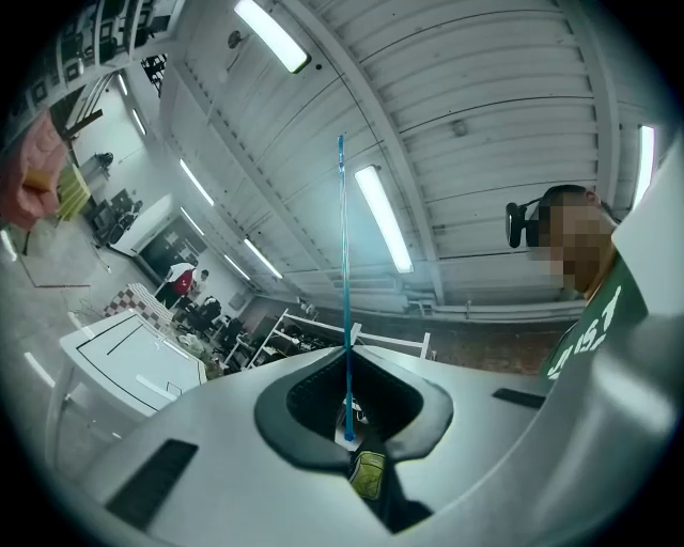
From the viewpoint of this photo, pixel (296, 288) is 507 centimetres away.
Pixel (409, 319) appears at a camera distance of 268 centimetres.
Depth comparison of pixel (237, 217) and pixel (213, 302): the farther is pixel (213, 302).
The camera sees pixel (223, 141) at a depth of 167 centimetres.
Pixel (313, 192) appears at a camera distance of 209 centimetres.
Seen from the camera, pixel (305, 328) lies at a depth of 352 centimetres.
